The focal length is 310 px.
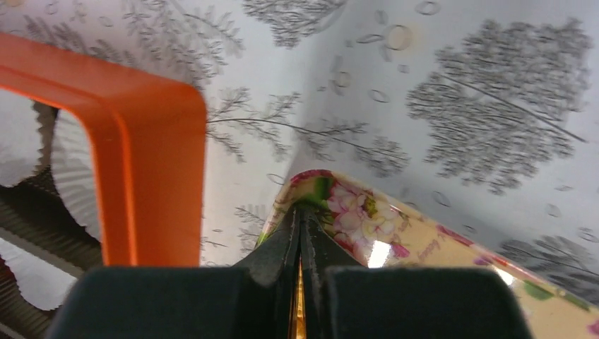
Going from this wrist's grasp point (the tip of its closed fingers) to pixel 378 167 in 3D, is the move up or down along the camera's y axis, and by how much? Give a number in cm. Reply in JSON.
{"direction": "up", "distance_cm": 2.1}

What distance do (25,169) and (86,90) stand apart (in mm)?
121

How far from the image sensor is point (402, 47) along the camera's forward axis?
0.377 ft

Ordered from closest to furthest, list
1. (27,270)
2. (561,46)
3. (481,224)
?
(561,46) < (481,224) < (27,270)

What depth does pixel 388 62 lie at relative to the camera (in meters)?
0.119

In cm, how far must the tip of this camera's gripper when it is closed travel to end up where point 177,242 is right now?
7.0

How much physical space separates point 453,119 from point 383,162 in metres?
0.032

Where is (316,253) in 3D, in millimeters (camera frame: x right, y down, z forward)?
(4, 22, 85)

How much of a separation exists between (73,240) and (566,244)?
250mm

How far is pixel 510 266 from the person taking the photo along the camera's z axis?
12.9 cm

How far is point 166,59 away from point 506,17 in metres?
0.146

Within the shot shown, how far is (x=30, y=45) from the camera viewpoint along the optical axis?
0.558 ft

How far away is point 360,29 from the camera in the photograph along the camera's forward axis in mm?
118

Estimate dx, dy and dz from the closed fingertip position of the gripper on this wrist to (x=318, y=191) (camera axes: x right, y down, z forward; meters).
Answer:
(0.009, -0.010, -0.001)

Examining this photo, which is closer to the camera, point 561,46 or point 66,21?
point 561,46

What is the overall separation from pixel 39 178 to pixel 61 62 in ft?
0.342

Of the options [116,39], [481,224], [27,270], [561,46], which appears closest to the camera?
[561,46]

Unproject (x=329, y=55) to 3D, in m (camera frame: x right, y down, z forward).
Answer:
(0.011, -0.048, 0.125)

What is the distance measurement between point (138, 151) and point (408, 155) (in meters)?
0.109

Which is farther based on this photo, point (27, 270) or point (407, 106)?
point (27, 270)

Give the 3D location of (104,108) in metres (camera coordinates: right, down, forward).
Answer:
(-0.070, -0.023, 0.107)

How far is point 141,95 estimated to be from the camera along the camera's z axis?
124 millimetres

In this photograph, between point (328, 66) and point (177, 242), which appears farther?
point (177, 242)

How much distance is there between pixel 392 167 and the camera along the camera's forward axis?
132mm

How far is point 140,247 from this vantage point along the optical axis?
5.28 inches

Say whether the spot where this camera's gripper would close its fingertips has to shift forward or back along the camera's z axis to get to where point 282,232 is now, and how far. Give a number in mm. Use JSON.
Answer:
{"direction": "back", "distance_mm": 46}

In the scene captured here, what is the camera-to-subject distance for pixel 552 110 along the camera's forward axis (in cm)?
10.6
